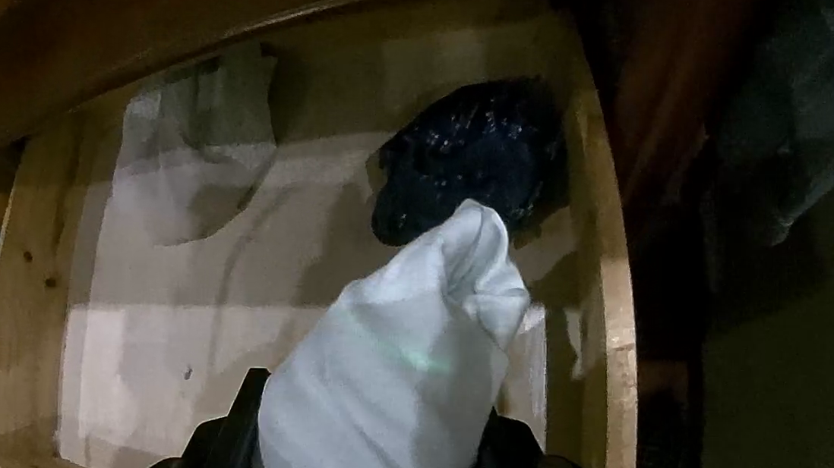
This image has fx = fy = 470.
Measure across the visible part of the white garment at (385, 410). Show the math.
Real size ≈ 4.6 cm
Edges: (266, 385), (482, 432)
Size in pixels = √((482 − 266)² + (432 − 385)²) = 221 px
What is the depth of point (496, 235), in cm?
10.5
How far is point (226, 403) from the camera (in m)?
0.239
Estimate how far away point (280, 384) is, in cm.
9.6
